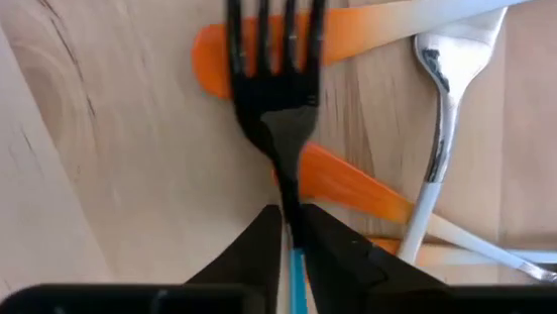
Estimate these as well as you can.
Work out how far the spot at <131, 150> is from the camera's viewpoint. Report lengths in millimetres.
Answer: 95 mm.
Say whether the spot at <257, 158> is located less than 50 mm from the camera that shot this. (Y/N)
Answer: N.
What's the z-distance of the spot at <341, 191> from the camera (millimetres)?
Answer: 105 mm.
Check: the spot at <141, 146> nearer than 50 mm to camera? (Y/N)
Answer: N.
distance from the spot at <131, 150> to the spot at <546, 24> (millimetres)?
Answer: 130 mm.
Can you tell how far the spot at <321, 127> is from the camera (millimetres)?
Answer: 101 mm.
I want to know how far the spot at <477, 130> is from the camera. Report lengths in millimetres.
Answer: 109 mm.
